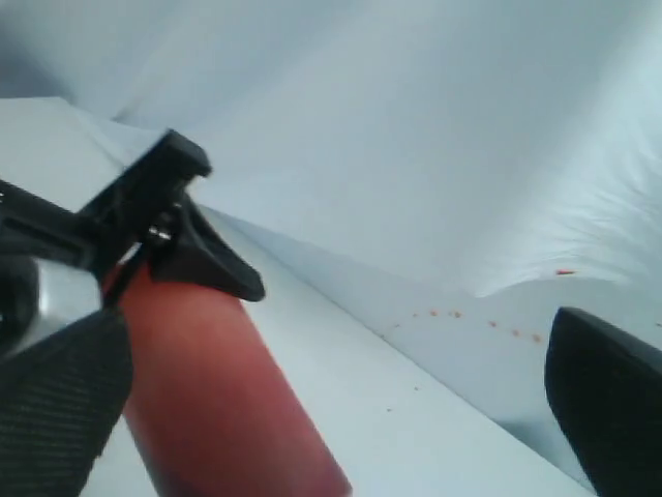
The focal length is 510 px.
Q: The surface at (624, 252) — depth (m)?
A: about 0.426 m
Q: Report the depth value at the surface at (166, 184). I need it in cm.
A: about 24.5 cm
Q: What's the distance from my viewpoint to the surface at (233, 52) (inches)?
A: about 25.3 in
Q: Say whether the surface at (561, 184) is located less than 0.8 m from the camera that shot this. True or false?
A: true
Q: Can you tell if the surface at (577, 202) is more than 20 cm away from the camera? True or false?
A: true
